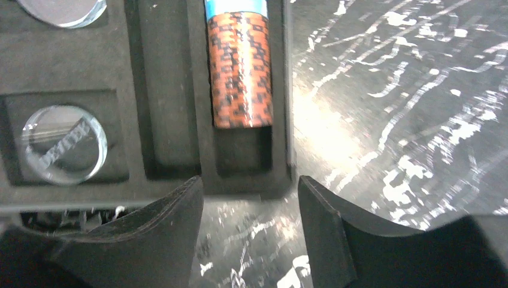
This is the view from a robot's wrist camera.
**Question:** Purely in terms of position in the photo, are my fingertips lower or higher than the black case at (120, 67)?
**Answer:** In the photo, the fingertips appear lower than the black case at (120, 67).

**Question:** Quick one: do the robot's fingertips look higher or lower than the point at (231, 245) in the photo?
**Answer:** In the photo, the robot's fingertips appear higher than the point at (231, 245).

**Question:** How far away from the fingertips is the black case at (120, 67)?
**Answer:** The black case at (120, 67) is 0.116 m away.

